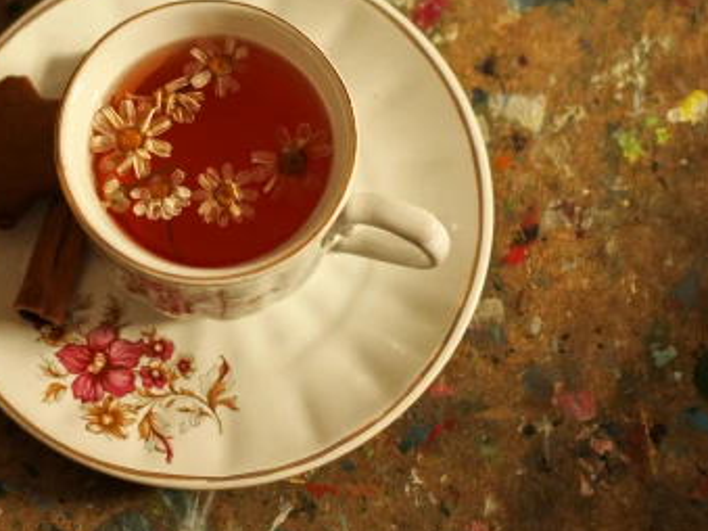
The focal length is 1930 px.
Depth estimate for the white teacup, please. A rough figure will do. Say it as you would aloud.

Forty-six centimetres.

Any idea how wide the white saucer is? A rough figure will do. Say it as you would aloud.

Fourteen centimetres.

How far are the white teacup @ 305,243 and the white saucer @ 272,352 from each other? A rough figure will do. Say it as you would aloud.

Five centimetres.

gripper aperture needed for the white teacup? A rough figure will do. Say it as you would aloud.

Seven centimetres.

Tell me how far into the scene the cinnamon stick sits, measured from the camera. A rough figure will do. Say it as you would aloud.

Forty-nine centimetres.

